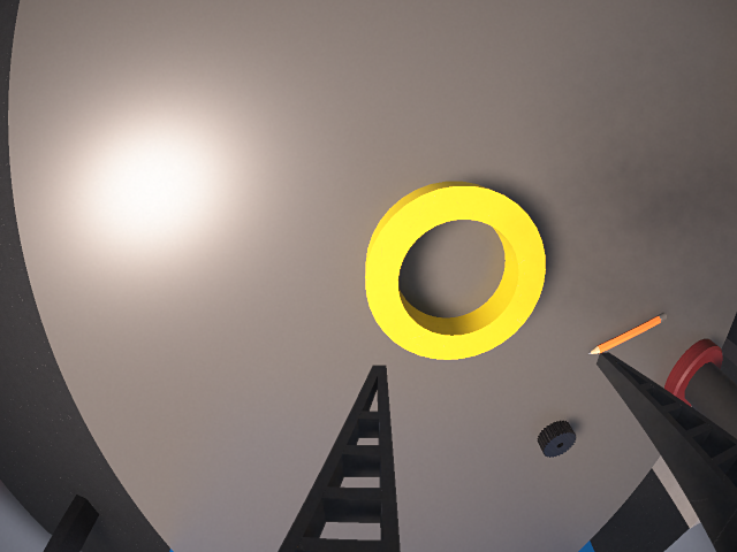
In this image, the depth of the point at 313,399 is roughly 269 mm.
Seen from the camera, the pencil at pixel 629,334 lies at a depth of 243 mm.
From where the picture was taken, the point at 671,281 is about 231 mm away.
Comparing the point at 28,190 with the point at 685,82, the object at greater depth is the point at 28,190.
